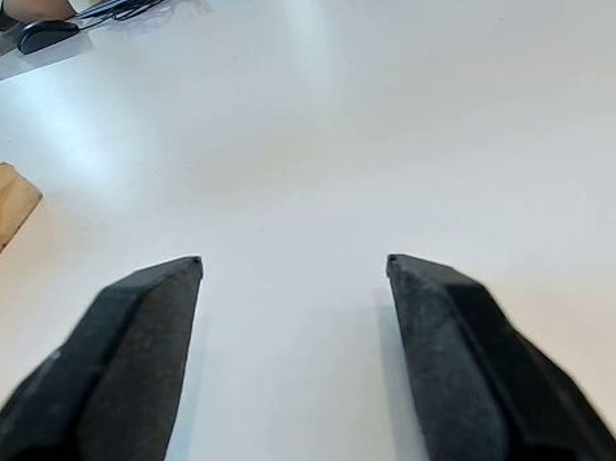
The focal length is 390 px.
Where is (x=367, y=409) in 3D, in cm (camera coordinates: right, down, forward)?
(1.5, 4.4, 9.6)

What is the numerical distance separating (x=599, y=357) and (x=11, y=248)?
0.259 metres

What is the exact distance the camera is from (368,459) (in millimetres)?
88

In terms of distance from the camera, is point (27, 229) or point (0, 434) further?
point (27, 229)

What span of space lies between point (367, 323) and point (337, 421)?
0.028m

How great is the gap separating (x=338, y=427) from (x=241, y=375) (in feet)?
0.106

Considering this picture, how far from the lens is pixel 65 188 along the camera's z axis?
0.246 metres

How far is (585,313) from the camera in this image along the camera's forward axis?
0.099 metres

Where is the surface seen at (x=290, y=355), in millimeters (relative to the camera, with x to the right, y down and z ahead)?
(-5, 36, 112)

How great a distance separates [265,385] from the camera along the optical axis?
0.108m

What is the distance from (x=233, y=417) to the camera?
103 mm

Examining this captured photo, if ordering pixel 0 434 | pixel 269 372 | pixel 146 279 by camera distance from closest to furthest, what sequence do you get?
1. pixel 0 434
2. pixel 146 279
3. pixel 269 372

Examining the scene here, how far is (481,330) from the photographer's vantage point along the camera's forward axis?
6.3cm

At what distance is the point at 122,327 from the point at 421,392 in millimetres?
58

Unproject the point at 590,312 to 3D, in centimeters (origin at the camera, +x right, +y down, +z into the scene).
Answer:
(7.1, 2.1, 9.9)

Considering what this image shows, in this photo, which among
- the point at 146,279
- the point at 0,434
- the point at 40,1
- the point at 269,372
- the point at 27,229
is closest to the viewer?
the point at 0,434

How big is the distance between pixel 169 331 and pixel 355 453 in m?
0.051

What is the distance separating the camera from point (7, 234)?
0.216m

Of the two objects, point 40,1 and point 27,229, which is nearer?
point 27,229

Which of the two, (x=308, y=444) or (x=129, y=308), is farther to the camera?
(x=308, y=444)

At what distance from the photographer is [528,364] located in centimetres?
5.9

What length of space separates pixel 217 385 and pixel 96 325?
0.055 meters

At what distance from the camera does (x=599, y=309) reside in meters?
0.099
